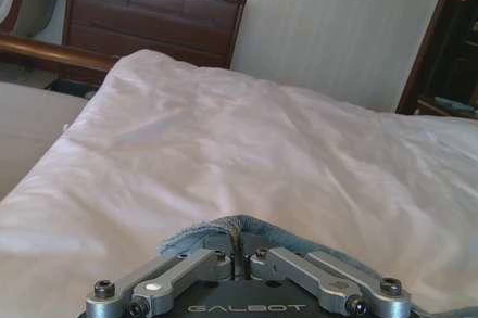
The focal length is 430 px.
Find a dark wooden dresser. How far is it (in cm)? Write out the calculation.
Pixel: (123, 10)
Edges: (68, 1), (235, 40)
Size in pixels = sqrt((235 - 68)^2 + (40 - 1)^2) = 171 px
Physical size ≈ 113.1 cm
Depth = focal length * physical size / size in pixels = 430 * 113.1 / 171 = 284.4 cm
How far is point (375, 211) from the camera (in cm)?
67.4
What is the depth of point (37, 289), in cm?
33.7
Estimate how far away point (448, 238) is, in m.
0.640
